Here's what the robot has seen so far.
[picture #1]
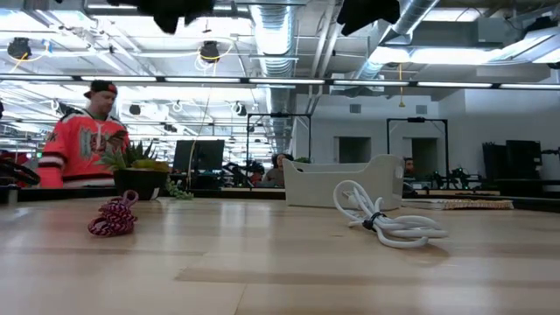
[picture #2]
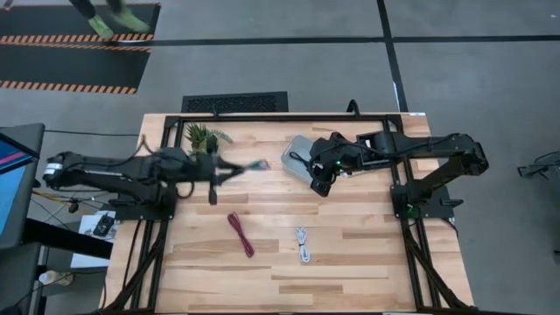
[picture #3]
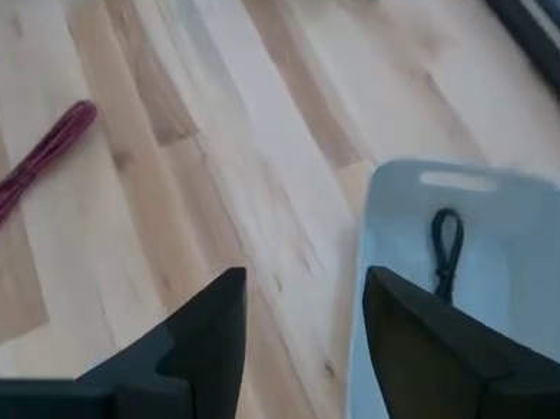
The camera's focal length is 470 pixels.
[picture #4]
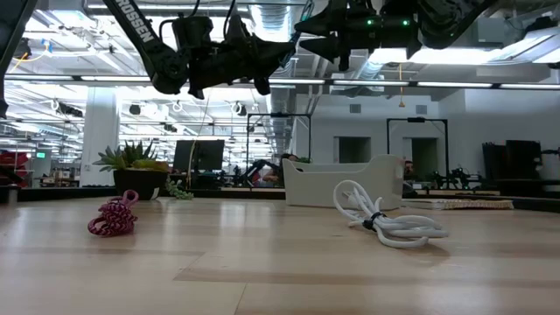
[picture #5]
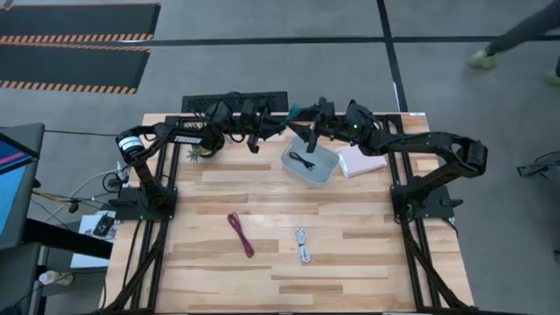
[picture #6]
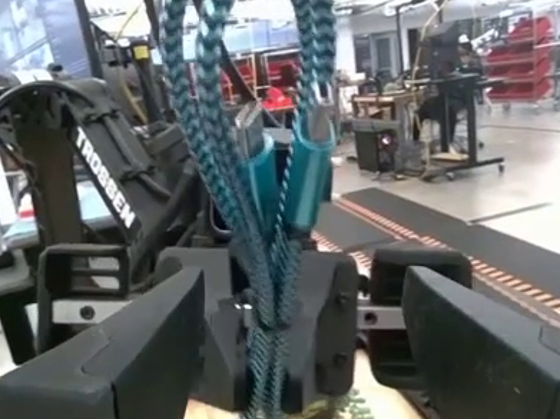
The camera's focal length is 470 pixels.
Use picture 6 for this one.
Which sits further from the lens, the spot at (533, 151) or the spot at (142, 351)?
The spot at (533, 151).
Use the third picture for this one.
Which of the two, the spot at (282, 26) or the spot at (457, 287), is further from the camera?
The spot at (282, 26).
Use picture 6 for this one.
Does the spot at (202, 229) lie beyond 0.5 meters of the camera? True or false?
False.
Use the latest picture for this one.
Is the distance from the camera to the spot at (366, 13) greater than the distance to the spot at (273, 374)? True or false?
True.
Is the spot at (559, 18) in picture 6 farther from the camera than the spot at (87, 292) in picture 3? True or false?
True.
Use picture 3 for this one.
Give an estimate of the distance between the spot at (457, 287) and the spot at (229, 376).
0.33 meters.
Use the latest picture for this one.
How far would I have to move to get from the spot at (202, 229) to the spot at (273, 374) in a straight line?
0.17 meters.
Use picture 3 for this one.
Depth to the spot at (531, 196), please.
0.34 meters.
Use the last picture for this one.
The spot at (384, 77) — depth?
5.25 meters.
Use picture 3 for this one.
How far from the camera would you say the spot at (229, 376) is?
0.08 meters.
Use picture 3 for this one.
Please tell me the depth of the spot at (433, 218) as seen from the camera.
0.39 meters.
